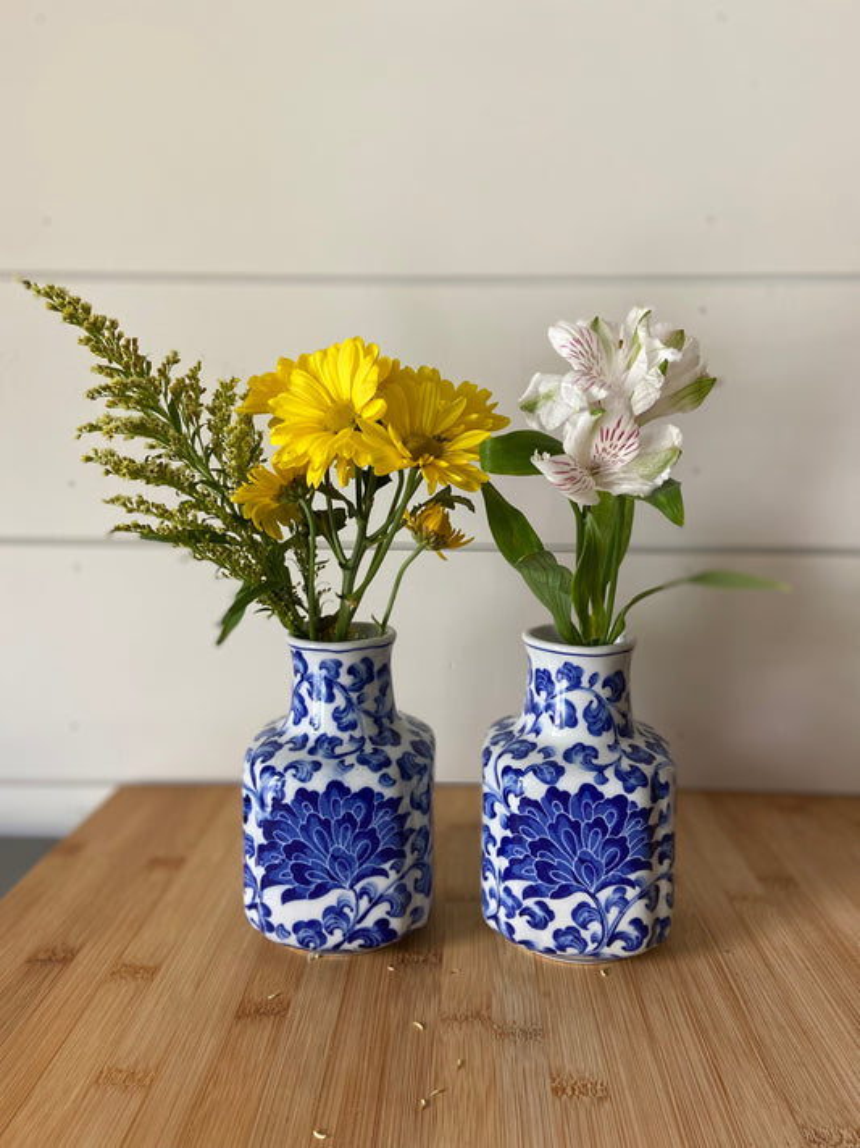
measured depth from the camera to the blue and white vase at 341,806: 682 mm
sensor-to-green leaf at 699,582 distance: 655 mm
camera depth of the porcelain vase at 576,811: 676 mm
